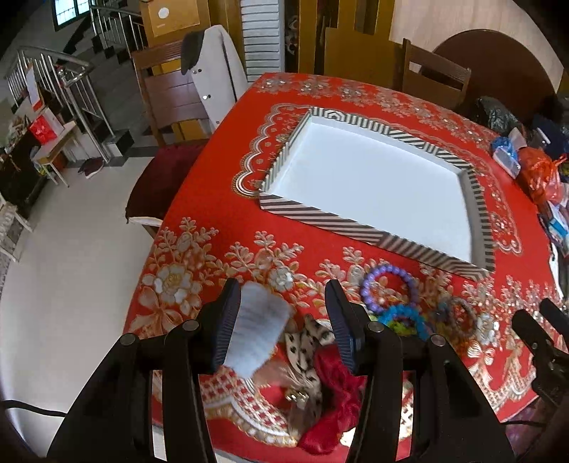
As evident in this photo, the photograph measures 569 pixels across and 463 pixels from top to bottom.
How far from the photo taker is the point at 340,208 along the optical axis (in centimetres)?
27.2

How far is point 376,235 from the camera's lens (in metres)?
0.224

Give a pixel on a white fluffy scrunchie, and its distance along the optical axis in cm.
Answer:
(256, 331), 16.9 cm

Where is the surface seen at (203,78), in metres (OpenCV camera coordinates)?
(-0.306, -0.605, 0.667)

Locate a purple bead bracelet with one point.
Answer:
(387, 289)

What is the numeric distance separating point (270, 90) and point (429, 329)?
1.875ft

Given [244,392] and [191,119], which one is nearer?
[244,392]

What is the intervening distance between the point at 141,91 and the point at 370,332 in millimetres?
1078

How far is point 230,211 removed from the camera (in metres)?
0.275

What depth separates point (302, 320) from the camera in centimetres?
20.6

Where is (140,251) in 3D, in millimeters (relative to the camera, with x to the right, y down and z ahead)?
(-814, 105, 1076)

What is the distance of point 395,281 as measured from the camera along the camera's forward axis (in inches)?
8.81

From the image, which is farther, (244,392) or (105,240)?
(105,240)

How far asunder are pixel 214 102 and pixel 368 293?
0.874 metres

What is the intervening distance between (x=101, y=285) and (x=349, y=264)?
1394mm

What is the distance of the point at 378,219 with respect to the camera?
0.865 ft

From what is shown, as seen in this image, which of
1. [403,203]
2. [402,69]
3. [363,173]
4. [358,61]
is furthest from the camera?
[358,61]

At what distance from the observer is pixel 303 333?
0.164m

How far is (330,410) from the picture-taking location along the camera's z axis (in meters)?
0.131
